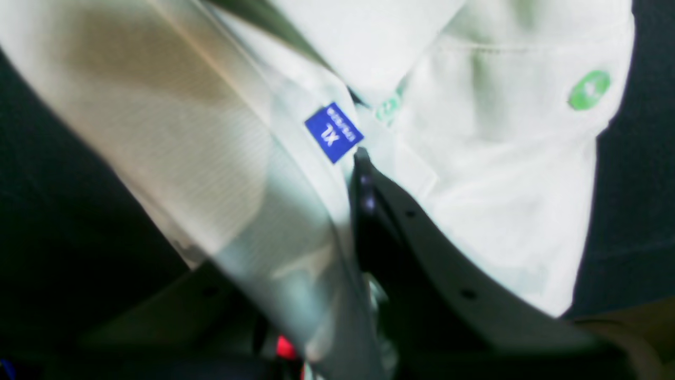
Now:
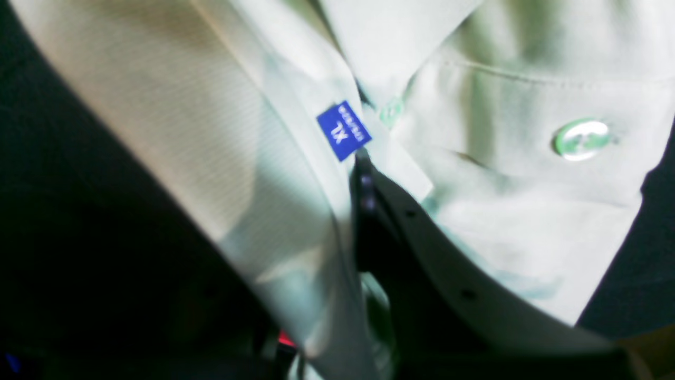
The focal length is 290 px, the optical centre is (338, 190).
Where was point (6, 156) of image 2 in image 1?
out of view
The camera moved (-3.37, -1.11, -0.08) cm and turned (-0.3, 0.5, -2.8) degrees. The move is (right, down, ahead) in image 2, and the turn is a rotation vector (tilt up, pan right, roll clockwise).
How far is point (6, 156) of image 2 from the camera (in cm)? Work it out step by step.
Same point in image 1: out of view, so can't triangulate
Depth by eye ≈ 16.1 cm
